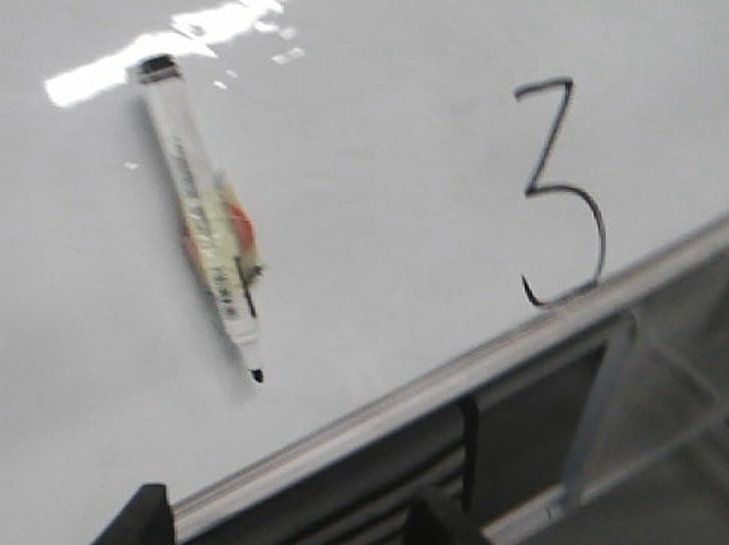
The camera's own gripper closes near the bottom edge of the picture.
tool tip to the marker: 205mm
the whiteboard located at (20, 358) L/R of the gripper: left
approach-axis distance from the jaw tips to the whiteboard: 186mm
